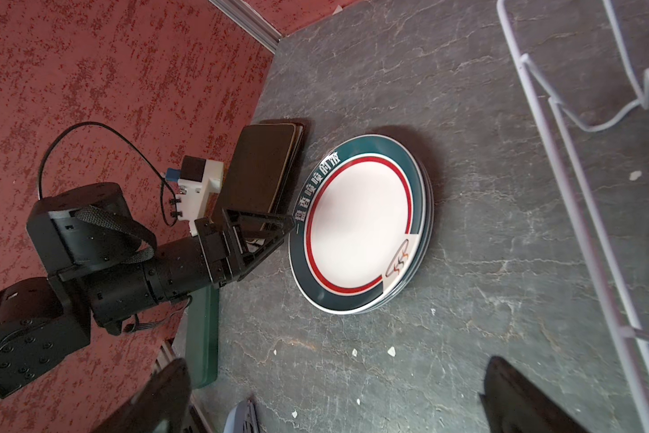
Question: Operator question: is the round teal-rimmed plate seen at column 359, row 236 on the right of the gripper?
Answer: yes

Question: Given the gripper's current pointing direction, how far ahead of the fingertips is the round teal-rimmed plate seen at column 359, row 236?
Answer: around 25.5 centimeters

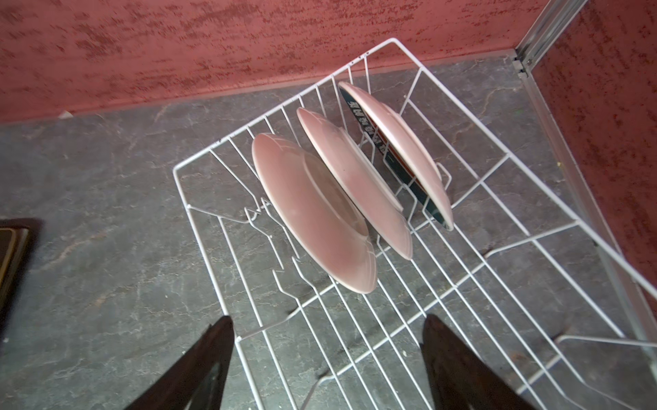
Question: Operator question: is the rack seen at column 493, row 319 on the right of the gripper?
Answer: yes

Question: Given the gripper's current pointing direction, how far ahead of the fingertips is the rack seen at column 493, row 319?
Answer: around 13.1 centimeters

